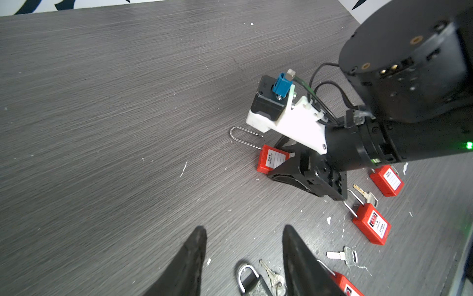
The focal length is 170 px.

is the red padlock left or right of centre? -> Right
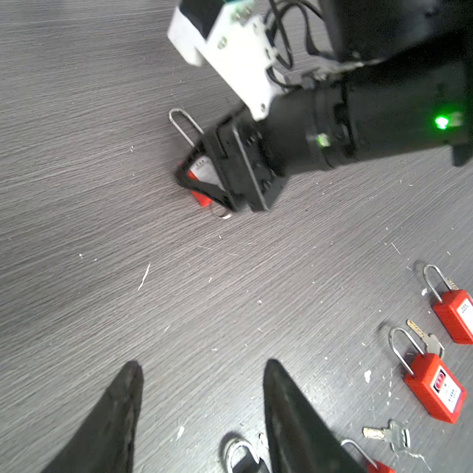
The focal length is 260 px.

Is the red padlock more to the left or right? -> Right
